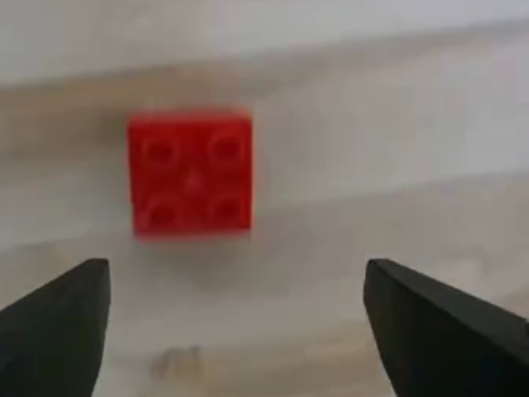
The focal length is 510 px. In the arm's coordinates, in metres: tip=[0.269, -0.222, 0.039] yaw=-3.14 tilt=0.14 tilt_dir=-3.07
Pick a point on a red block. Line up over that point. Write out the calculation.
Red block: at (189, 175)
Spot straight below the gripper: (213, 218)
Offset right in the picture: about -0.007 m
Offset up in the picture: about 0.012 m
Picture right, in the arm's axes = (cos(yaw), sin(yaw)) = (cos(-3.14), sin(-3.14)) = (-1.000, -0.002)
Picture up, in the arm's axes = (-sin(yaw), cos(yaw)) = (0.002, -1.000)
Move = offset right * picture right + offset up * picture up = -0.007 * (-1.000, -0.002) + 0.012 * (0.002, -1.000) = (0.007, -0.012) m
New position = tip + move = (0.269, -0.222) + (0.007, -0.012) = (0.276, -0.234) m
Length of the move = sqrt(0.007^2 + (-0.012)^2) = 0.014 m
Already lined up (within 0.02 m)? 0.014 < 0.02, so yes
